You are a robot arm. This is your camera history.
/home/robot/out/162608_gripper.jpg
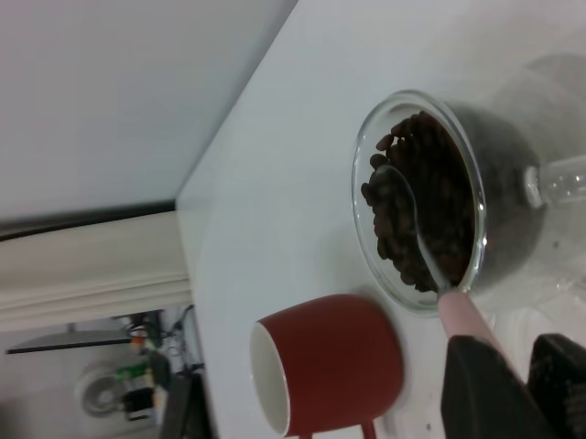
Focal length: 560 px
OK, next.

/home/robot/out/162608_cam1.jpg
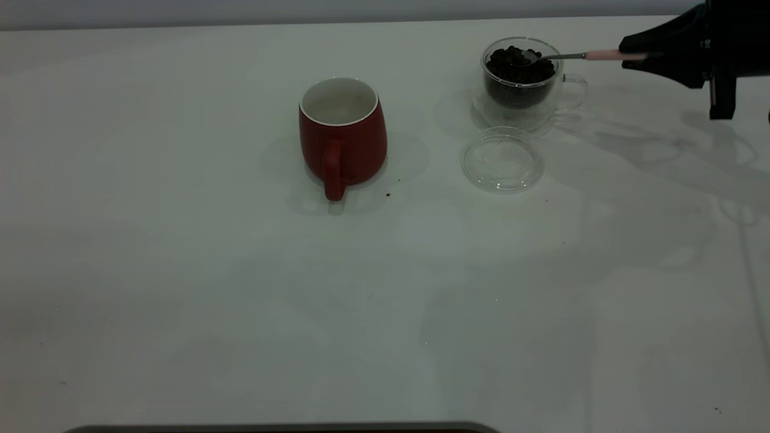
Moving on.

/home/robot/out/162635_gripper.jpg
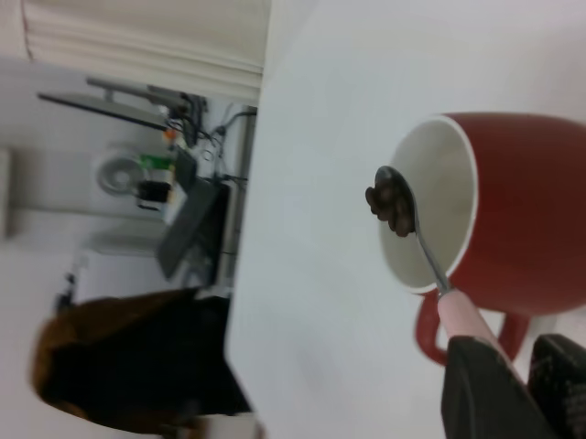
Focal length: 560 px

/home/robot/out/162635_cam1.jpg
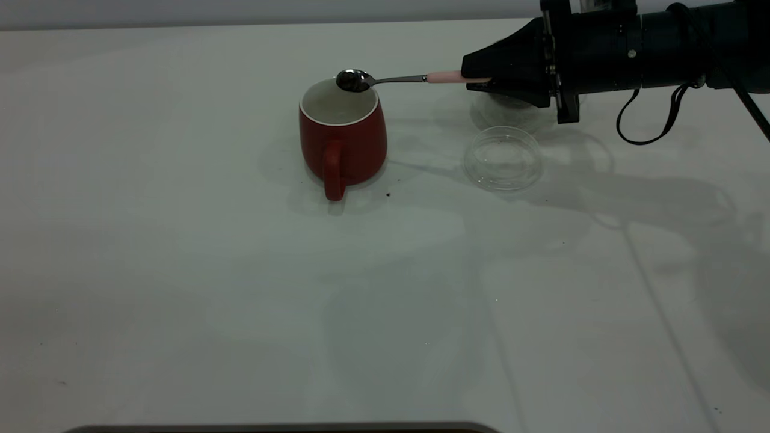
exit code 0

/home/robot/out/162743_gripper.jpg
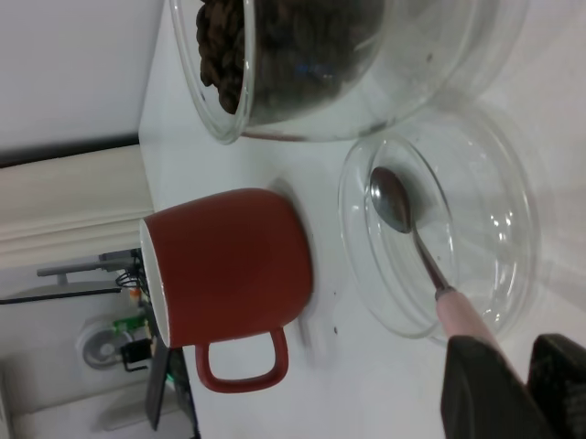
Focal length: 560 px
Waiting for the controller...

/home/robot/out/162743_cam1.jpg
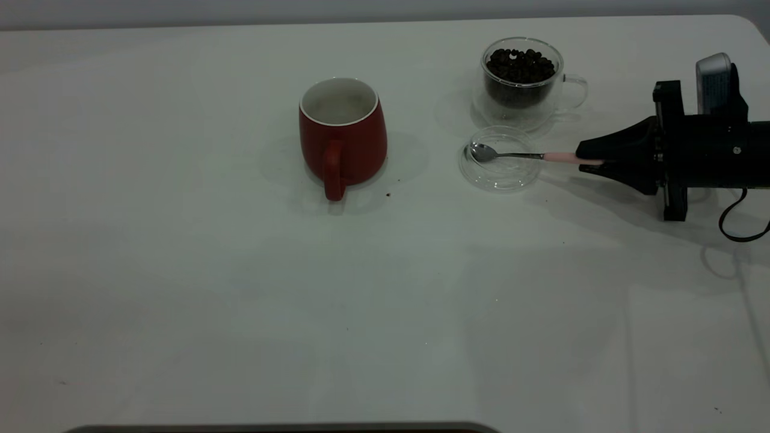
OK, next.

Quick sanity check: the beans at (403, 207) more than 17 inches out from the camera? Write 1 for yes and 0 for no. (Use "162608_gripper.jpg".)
0
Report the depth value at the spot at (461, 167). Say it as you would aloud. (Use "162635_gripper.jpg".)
ten inches
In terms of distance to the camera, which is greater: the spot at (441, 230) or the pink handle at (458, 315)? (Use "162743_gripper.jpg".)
the spot at (441, 230)
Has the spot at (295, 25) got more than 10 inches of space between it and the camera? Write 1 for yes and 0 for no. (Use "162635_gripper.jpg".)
1
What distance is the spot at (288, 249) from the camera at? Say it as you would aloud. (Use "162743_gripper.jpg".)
thirteen inches
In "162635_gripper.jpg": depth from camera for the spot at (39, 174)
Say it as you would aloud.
one hundred six inches
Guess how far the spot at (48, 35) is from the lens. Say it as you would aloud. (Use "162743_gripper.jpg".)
twenty-three inches
